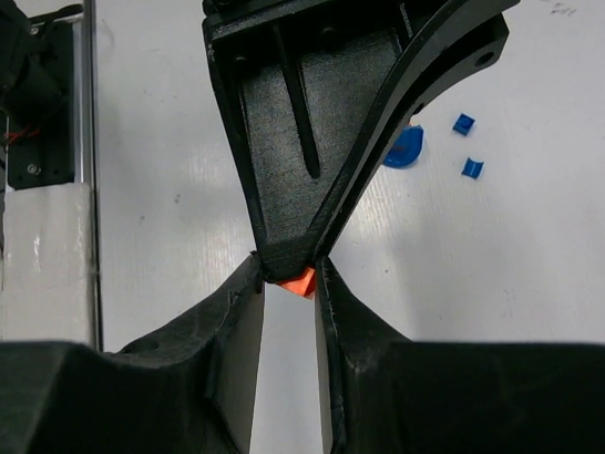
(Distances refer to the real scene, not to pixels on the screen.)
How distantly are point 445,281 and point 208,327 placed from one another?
0.36m

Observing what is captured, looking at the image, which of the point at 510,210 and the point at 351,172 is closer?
the point at 351,172

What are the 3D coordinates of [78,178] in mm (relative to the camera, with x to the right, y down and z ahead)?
(-237, -51, 458)

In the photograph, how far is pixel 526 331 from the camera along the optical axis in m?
0.39

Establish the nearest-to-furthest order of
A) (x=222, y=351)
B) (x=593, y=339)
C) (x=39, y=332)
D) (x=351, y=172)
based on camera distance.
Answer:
1. (x=222, y=351)
2. (x=351, y=172)
3. (x=593, y=339)
4. (x=39, y=332)

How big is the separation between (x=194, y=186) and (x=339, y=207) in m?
0.34

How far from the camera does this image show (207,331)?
0.275 feet

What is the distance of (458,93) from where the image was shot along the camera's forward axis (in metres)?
0.45

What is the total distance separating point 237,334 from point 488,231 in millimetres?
385

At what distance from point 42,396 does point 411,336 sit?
0.40m

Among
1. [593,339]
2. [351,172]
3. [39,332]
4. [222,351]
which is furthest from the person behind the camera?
[39,332]

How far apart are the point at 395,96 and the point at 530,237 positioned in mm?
340

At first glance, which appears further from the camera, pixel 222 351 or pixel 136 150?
pixel 136 150

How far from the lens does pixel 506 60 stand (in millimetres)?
453

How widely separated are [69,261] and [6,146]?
0.17m

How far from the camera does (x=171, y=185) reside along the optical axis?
1.485 feet

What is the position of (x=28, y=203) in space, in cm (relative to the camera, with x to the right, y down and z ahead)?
(-28.9, -2.5, 45.5)

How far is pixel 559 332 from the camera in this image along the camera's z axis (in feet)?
1.28

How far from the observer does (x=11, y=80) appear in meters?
0.38

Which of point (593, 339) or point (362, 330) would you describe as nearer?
point (362, 330)

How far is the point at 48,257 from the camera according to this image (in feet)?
1.45

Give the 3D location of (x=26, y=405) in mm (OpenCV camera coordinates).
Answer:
(-20, 13, 31)

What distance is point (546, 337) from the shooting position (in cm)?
39.3
